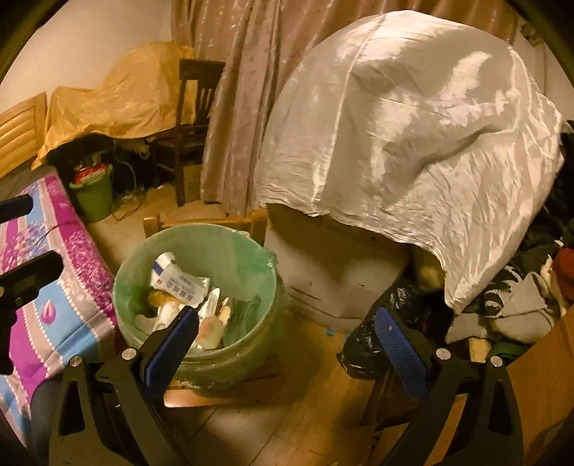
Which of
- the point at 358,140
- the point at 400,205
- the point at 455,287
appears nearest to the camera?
the point at 455,287

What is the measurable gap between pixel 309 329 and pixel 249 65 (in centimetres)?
131.3

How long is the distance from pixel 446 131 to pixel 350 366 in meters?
0.746

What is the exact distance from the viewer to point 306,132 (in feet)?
1.345

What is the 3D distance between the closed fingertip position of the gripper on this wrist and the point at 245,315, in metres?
0.230

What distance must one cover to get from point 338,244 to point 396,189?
250mm

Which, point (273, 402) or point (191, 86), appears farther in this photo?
point (191, 86)

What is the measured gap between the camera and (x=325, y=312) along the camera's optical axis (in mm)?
807

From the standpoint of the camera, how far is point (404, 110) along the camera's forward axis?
1.155 feet

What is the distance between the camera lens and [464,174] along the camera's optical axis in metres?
0.347

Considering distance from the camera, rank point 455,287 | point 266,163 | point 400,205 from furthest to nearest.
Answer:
point 266,163
point 400,205
point 455,287

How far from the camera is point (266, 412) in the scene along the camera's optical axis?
571 millimetres

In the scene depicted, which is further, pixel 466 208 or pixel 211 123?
pixel 211 123

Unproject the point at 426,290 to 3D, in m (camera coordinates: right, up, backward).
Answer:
(0.409, -0.137, -0.542)

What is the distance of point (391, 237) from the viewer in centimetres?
48.0

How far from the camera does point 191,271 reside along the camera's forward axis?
1.313 feet

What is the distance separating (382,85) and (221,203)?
123.3 cm

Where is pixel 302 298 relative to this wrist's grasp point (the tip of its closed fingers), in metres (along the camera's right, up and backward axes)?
(0.059, -0.169, -0.689)

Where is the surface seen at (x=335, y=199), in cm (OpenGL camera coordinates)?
(10.1, 9.0, -43.7)

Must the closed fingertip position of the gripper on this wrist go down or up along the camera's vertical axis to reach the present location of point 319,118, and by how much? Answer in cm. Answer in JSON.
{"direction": "up", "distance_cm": 28.4}

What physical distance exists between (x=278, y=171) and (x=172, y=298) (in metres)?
0.338

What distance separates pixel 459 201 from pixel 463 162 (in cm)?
9.0

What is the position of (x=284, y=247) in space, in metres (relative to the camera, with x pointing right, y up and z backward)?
(-0.007, -0.010, -0.728)

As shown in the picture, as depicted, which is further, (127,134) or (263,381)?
(127,134)

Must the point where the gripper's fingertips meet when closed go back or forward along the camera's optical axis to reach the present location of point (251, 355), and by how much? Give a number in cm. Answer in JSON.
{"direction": "forward", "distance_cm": 12.0}

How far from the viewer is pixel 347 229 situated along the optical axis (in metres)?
0.604

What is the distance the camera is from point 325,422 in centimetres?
56.1
